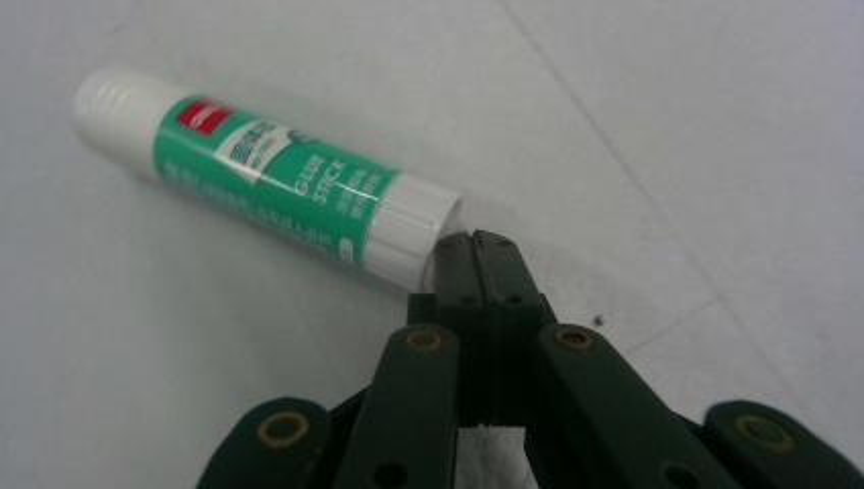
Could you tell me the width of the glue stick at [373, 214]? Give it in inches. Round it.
That'd be about 1 in.
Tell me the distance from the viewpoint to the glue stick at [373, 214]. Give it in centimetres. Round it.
I'd estimate 10 cm.
